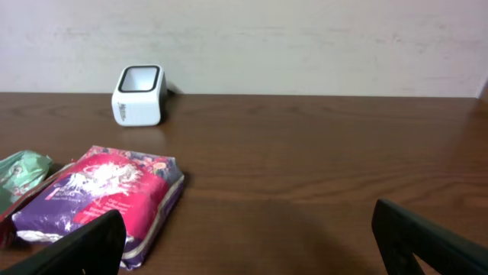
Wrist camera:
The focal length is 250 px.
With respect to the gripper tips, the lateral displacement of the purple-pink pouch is 12 centimetres to the left.
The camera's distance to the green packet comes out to 31 centimetres.
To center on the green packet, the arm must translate left.
